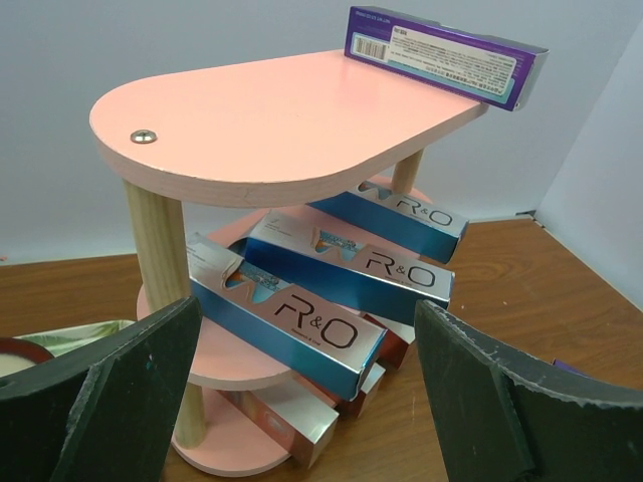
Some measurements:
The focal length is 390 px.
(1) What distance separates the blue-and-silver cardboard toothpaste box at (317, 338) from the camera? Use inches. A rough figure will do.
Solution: 11
